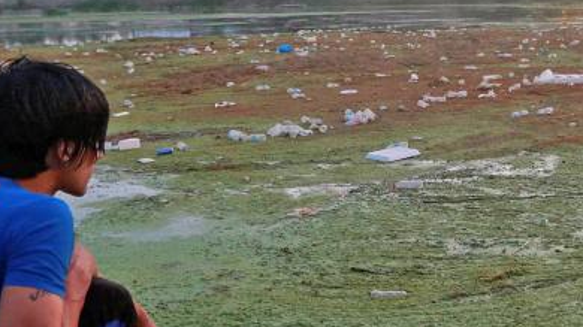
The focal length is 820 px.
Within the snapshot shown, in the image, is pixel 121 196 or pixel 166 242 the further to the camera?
pixel 121 196

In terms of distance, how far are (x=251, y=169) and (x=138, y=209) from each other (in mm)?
1106

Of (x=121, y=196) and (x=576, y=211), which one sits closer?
(x=576, y=211)

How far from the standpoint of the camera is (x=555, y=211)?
14.2 ft

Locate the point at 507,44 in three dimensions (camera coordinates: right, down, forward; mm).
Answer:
(4184, -2320, 15704)

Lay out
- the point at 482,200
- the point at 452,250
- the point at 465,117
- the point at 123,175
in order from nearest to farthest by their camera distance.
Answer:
the point at 452,250 → the point at 482,200 → the point at 123,175 → the point at 465,117

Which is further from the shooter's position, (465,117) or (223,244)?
(465,117)

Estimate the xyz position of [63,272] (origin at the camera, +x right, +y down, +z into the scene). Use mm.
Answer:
(-397, 195, 1497)

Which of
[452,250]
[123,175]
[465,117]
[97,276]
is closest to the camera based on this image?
[97,276]

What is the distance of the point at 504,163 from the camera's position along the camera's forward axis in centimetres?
556

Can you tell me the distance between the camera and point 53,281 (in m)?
1.47

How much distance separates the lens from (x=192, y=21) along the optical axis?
4011 cm

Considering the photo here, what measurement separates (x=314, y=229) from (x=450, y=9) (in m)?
44.1

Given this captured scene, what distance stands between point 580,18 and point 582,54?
16.9m

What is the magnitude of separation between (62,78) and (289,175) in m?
4.11

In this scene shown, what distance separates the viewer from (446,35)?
19.7 metres

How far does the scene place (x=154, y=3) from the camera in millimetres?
65093

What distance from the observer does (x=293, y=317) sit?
317 cm

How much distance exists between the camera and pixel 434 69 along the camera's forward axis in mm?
11616

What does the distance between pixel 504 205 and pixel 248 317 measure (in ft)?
6.36

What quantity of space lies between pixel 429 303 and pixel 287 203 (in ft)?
6.14

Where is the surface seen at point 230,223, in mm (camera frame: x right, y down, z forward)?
(-329, 337, 4631)

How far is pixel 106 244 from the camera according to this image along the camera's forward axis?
4438mm
